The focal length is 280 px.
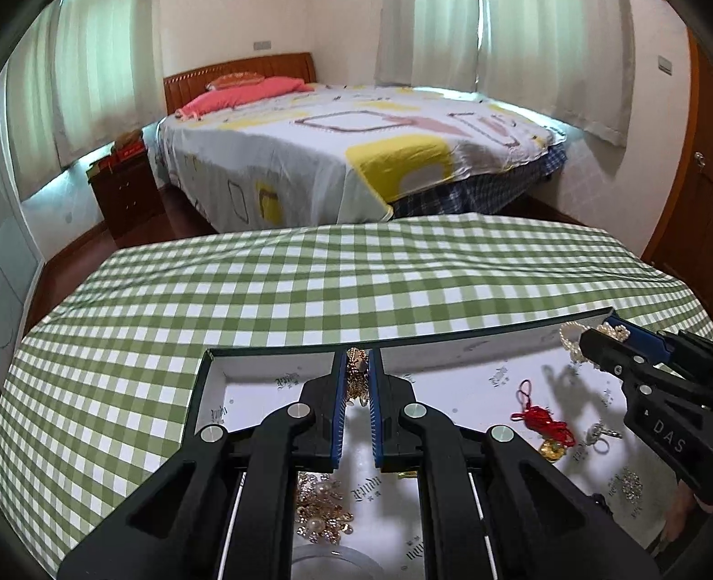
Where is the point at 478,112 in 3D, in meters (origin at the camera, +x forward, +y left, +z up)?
(0.874, -0.485, 0.707)

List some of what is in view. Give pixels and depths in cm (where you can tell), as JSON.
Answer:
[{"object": "shallow white-lined box", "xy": [267, 374], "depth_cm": 17.7}, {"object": "gold charm", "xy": [547, 426], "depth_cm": 13.8}, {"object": "pearls", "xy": [574, 340], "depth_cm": 14.2}, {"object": "silver flower ring", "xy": [599, 435]}, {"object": "bed", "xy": [358, 144], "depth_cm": 36.8}]

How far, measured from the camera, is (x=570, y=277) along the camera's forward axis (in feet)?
0.820

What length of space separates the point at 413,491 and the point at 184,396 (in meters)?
0.171

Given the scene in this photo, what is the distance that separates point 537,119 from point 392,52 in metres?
1.054

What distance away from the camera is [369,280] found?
24.9 centimetres

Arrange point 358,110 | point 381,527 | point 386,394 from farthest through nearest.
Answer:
1. point 358,110
2. point 381,527
3. point 386,394

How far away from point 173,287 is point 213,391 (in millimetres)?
151

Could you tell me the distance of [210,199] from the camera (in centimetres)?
83.6

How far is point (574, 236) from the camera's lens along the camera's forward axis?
1.161 ft

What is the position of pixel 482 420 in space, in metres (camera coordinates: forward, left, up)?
(0.156, -0.082, -0.085)

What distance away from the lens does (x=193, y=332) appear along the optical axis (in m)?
0.214

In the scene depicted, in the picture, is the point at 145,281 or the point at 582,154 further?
the point at 582,154

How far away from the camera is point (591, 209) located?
1110mm

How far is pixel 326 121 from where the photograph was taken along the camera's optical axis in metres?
0.513

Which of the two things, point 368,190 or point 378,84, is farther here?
point 378,84

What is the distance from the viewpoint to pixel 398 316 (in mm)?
220

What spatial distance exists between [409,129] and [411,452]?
1.730 ft
